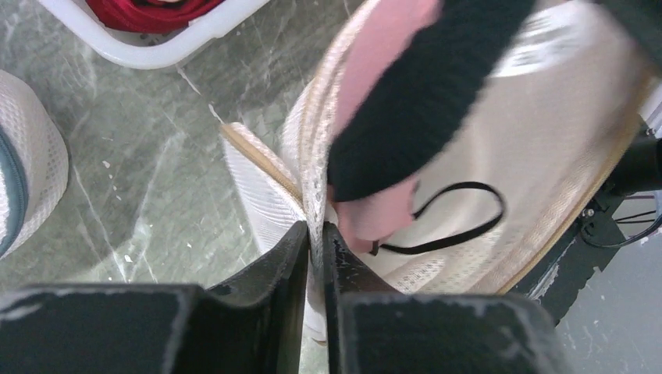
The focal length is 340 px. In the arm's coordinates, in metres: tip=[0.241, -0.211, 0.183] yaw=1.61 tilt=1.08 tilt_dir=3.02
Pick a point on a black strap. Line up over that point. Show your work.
Black strap: pixel (456, 239)
Where the gripper would land: (316, 228)
Gap right in the image ~ 0.094 m
Gap up in the image ~ -0.003 m
Image right, in the arm's axes = (cos(yaw), sin(yaw)) = (cos(1.61), sin(1.61)) = (-0.039, 0.999)
Image up, in the arm's axes = (-sin(yaw), cos(yaw)) = (-0.999, -0.039)
Move = gap right * image right + gap up * image up = 0.094 * (-0.039, 0.999) + (-0.003) * (-0.999, -0.039) = (-0.001, 0.094) m
New position = tip + move = (0.241, -0.211) + (-0.001, 0.094) = (0.240, -0.117) m
Distance to move = sqrt((-0.001)**2 + 0.094**2) = 0.094 m
Already lined up (within 0.02 m)? 0.094 >= 0.02, so no
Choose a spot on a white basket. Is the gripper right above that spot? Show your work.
White basket: pixel (139, 51)
Where the gripper would land: (316, 228)
Gap right in the image ~ -0.098 m
Gap up in the image ~ 0.109 m
Image right, in the arm's axes = (cos(yaw), sin(yaw)) = (cos(1.61), sin(1.61)) = (-0.039, 0.999)
Image up, in the arm's axes = (-sin(yaw), cos(yaw)) = (-0.999, -0.039)
Move = gap right * image right + gap up * image up = -0.098 * (-0.039, 0.999) + 0.109 * (-0.999, -0.039) = (-0.105, -0.102) m
New position = tip + move = (0.241, -0.211) + (-0.105, -0.102) = (0.136, -0.313) m
Distance to move = sqrt((-0.105)**2 + (-0.102)**2) = 0.146 m
Lined up (within 0.02 m)? 0.146 >= 0.02, so no
